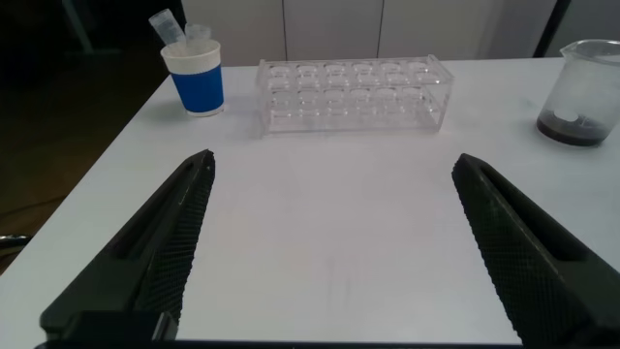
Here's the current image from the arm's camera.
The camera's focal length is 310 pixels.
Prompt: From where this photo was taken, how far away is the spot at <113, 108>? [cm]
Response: 210.0cm

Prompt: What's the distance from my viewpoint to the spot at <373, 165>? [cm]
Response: 36.6cm

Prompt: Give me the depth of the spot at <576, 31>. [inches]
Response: 57.0in

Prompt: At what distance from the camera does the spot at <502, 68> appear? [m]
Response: 0.560m

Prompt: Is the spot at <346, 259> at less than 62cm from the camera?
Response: yep

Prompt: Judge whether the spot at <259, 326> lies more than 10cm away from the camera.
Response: yep

